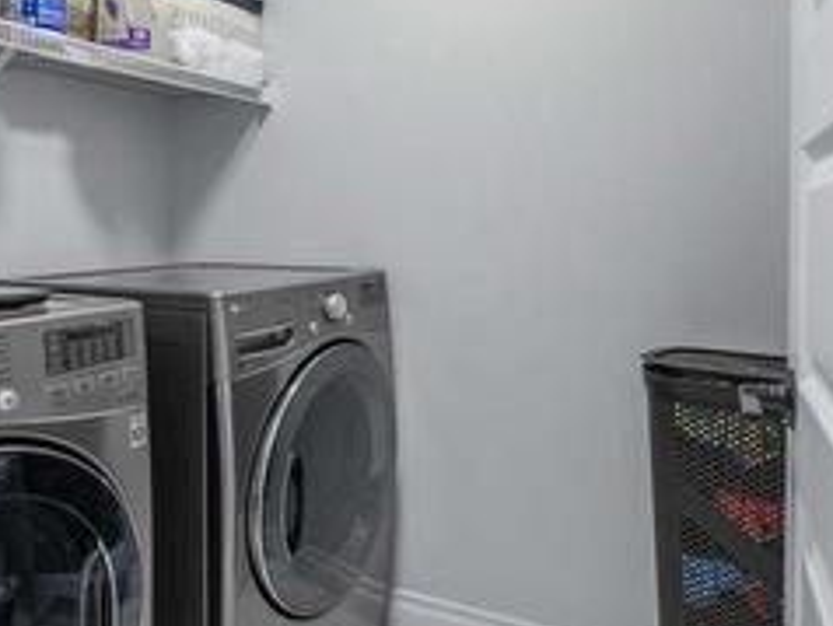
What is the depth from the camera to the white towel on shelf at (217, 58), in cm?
188.2
